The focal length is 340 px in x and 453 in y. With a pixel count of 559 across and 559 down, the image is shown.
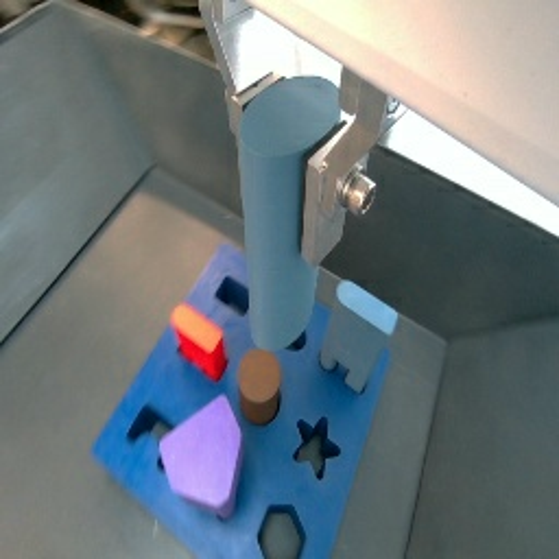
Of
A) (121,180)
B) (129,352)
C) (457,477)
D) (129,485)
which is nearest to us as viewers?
(129,485)

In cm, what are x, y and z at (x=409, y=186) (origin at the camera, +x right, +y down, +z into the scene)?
(15.1, -7.7, 37.7)

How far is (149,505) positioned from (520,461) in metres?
0.345

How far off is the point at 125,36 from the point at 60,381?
0.344 m

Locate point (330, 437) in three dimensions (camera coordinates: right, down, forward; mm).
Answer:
(58, 119, 340)

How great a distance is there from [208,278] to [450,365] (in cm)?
31.3

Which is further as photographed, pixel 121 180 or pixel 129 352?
pixel 121 180

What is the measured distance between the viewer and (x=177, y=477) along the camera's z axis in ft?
0.742

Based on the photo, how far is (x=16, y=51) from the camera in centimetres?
43.3

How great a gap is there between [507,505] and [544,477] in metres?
0.036

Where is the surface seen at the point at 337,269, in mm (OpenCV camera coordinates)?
(91, -10, 483)

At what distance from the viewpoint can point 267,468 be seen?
1.073 ft

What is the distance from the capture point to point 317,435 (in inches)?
14.88

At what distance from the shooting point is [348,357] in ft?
1.093

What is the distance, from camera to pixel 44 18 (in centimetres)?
45.0

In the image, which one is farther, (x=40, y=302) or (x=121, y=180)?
(x=121, y=180)

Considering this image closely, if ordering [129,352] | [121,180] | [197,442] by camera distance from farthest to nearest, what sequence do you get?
1. [121,180]
2. [129,352]
3. [197,442]

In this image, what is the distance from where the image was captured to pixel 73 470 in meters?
0.364

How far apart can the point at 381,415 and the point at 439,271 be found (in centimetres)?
14.8

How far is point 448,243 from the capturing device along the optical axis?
386 millimetres

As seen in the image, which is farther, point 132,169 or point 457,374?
point 132,169

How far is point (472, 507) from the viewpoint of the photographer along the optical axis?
1.055ft

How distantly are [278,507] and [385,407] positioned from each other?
0.535 feet
